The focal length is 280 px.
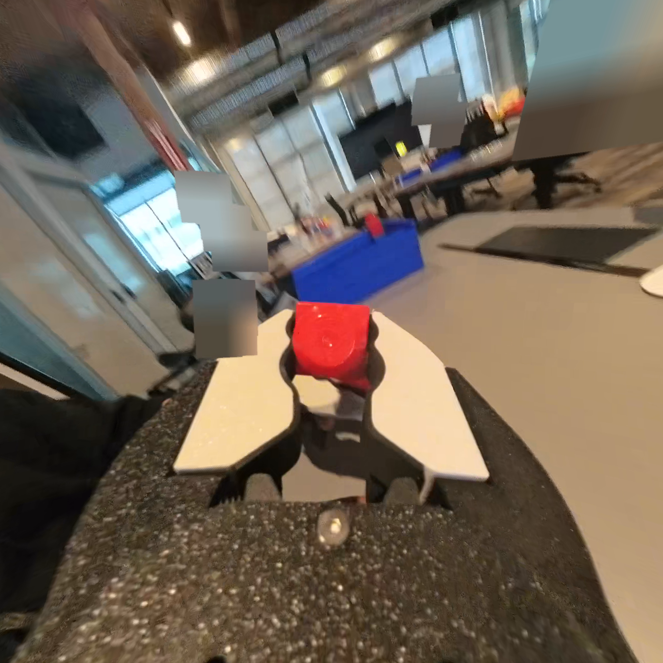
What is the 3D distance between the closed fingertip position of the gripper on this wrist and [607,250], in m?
0.448

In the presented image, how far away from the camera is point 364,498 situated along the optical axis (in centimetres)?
24.3

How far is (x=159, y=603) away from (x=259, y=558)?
0.047 ft

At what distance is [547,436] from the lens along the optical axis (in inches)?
8.54

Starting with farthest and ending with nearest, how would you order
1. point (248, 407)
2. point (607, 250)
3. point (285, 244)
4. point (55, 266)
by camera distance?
point (55, 266)
point (285, 244)
point (607, 250)
point (248, 407)

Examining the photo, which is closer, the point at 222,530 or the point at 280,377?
the point at 222,530

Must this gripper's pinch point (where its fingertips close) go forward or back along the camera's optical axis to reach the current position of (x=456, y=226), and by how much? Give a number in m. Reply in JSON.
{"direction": "forward", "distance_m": 0.614}

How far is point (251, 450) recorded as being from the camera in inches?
2.55

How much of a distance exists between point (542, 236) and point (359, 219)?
4238 mm

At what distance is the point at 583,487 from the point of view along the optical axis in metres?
0.181

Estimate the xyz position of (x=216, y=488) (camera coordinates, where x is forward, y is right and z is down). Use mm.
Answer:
(58, -24, 33)

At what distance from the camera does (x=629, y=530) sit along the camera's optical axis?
0.157m

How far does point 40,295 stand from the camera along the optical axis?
6.916ft

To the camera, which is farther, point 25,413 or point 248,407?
point 25,413

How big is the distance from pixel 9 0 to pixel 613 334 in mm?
3794

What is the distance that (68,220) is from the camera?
283.0cm

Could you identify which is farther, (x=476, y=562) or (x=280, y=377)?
(x=280, y=377)

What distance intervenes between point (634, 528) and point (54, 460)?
509mm

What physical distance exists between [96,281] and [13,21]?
1.906m

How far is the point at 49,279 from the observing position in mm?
2264

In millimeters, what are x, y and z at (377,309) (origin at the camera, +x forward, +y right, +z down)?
(551, 91, -43)

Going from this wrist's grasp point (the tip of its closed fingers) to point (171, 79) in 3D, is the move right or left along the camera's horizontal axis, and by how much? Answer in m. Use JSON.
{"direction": "left", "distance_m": 2.083}

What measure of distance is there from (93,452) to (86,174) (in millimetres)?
4753

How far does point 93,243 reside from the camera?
3.029 m

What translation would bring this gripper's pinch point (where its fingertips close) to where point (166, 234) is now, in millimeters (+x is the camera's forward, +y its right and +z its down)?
(4808, -2928, -1707)

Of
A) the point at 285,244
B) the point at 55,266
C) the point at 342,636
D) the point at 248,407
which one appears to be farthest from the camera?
the point at 55,266

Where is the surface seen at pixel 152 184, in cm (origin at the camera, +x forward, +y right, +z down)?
(409.5, -264.1, -216.3)
